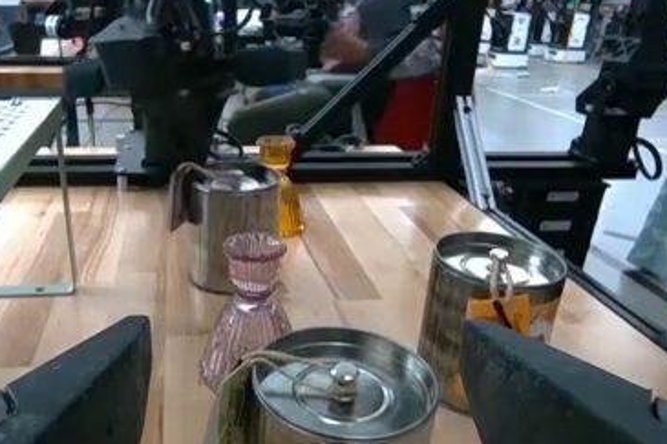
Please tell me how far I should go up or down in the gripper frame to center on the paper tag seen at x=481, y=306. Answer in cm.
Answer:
The gripper should go 9.2 centimetres down.
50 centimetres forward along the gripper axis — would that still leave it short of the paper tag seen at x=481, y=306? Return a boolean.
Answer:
false
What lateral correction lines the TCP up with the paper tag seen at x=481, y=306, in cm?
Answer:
Just about 12.1 centimetres to the right.
